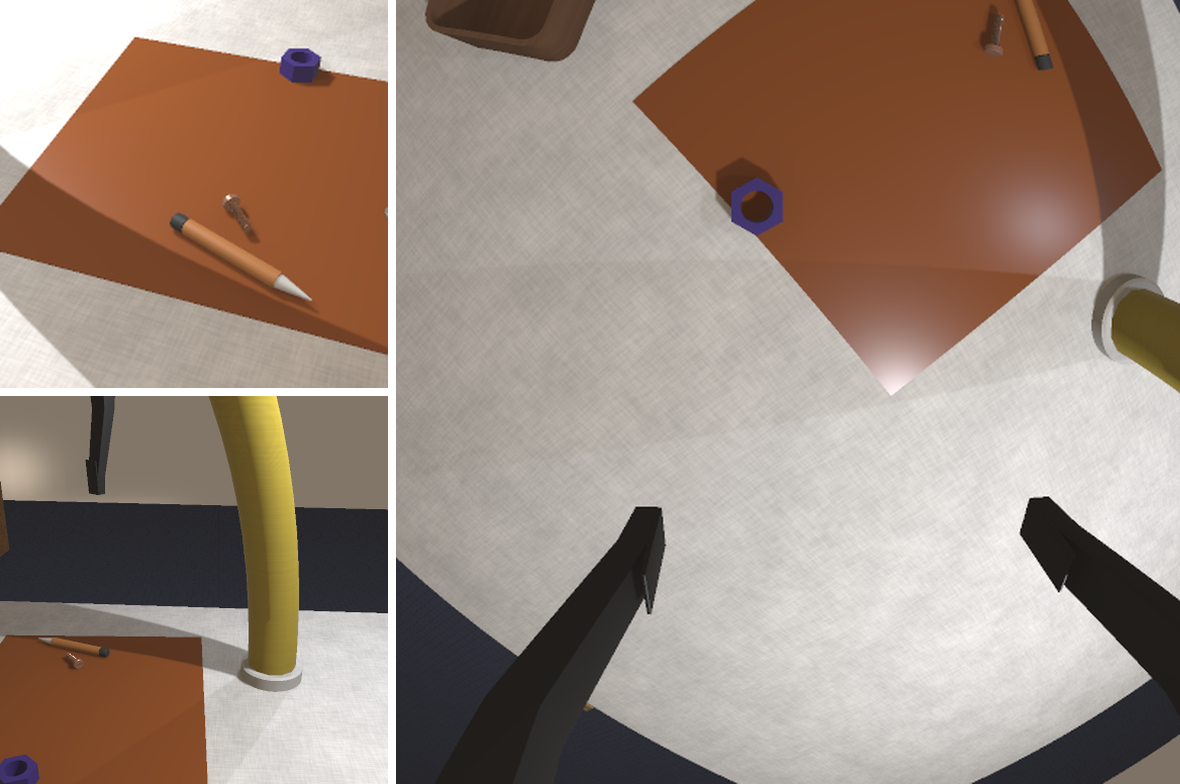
how far is the marker at (1035, 33) from the bolt at (995, 37) in real life
Use inches.
Around 1.5in
What's the range from the camera to point (590, 103) (inches)?
Around 14.0in
In this picture, how far from the camera is point (1085, 420) (inches)?
Around 20.1in
i need the depth for the bolt at (995, 37)
Use inches.
Around 13.6in
Measure the nut at (763, 222) to point (739, 212), straight line. Use inches.
Around 0.8in
